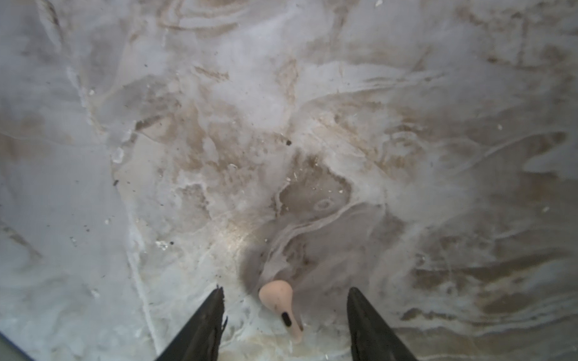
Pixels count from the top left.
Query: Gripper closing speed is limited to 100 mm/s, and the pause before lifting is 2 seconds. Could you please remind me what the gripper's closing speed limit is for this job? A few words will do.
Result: 100 mm/s
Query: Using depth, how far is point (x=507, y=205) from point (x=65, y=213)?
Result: Best guess: 23.2 cm.
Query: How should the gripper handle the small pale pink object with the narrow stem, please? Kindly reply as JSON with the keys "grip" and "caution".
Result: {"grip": "close both fingers gently around it", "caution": "avoid squeezing hard or scraping the surface"}
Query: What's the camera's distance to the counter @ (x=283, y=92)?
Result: Looks like 10.4 cm.
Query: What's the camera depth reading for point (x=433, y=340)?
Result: About 10.4 cm.
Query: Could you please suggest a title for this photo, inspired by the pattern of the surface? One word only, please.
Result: Marbled
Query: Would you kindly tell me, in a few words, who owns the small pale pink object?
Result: Can't tell from the photo.
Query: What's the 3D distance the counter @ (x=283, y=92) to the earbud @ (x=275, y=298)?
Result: I get 9.7 cm.
